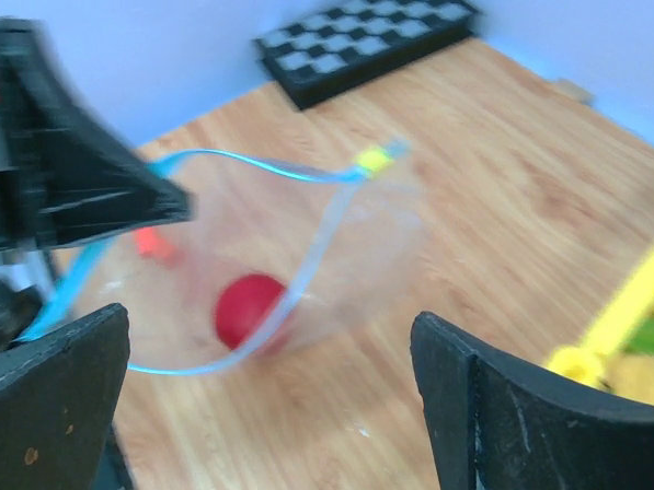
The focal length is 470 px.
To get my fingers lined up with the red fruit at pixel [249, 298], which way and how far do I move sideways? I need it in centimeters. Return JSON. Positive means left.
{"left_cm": 2.9}

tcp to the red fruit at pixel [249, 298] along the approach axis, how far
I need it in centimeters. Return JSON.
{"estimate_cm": 16.4}

